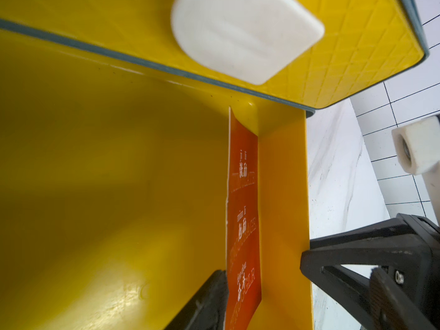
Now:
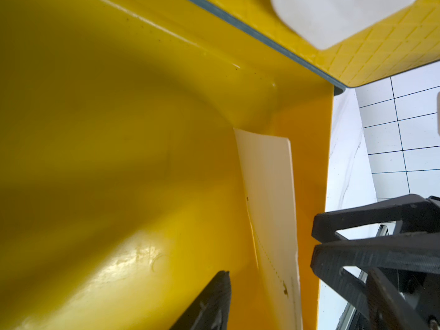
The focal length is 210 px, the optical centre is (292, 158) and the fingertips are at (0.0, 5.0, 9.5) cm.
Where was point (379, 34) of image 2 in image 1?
[320, 61]
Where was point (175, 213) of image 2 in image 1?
[158, 242]
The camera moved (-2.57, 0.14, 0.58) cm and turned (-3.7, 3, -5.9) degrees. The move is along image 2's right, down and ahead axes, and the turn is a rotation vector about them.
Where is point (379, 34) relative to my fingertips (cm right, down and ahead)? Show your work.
In image 1: (320, 61)
Lens distortion: small
Without the rotation = (320, 61) rotated by (3.7, -3, 5.9) degrees = (320, 48)
Parallax in x = 320 − 379 = -59 px
Pixels from centre = 320 − 292 = 28 px
Depth = (focal length × move right − pixels from centre × move ahead) ÷ parallax = (210 × (-2.57) − 28 × 0.58) ÷ (-59) = (-539.7 − 16.24) ÷ (-59) = -555.94 ÷ (-59) = 9.4 cm
Right of the camera ≈ 3.9 cm
Down from the camera ≈ -5.2 cm
From the fingertips = (right, down, depth) − fingertips = (3.9, -5.2, 9.4) − (0.0, 5.0, 9.5) = (3.9, -10.2, -0.1) cm
Between the fingers? no
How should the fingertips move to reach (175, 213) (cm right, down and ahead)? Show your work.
In image 1: (158, 242)
Lens distortion: small
Without the rotation = (158, 242) rotated by (3.7, -3, 5.9) degrees = (138, 215)
Parallax in x = 138 − 175 = -37 px
Pixels from centre = 138 − 292 = -154 px
Depth = (focal length × move right − pixels from centre × move ahead) ÷ parallax = (210 × (-2.57) − (-154) × 0.58) ÷ (-37) = (-539.7 − (-89.32)) ÷ (-37) = -450.38 ÷ (-37) = 12.2 cm
Right of the camera ≈ -6.8 cm
Down from the camera ≈ 3.0 cm
From the fingertips = (right, down, depth) − fingertips = (-6.8, 3.0, 12.2) − (0.0, 5.0, 9.5) = (-6.8, -2.0, 2.7) cm
Between the fingers? no
